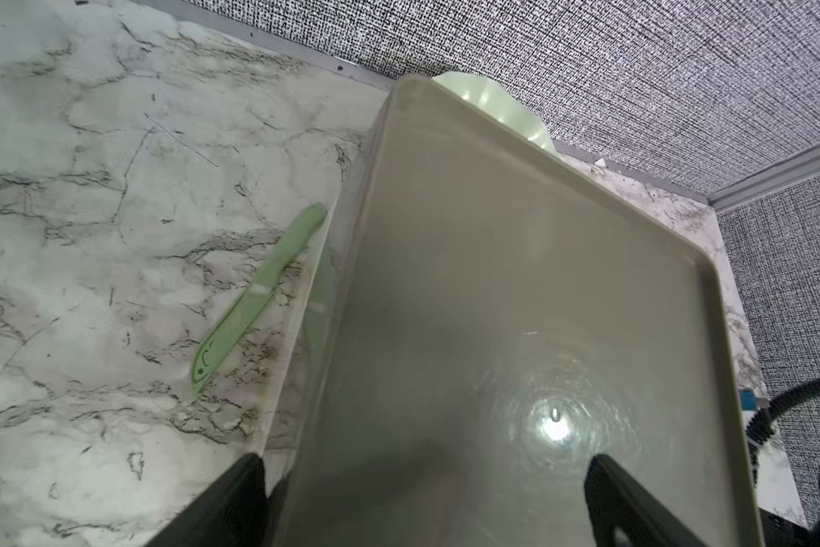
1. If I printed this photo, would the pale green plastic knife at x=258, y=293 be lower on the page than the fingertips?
No.
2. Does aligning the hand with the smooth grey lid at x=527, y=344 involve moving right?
Yes.
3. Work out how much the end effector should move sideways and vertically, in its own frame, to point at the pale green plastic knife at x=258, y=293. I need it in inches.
Left by 4.9 in, down by 2.2 in.
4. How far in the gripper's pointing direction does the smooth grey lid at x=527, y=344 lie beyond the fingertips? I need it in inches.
1.8 in.
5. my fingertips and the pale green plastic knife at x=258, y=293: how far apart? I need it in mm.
227 mm.
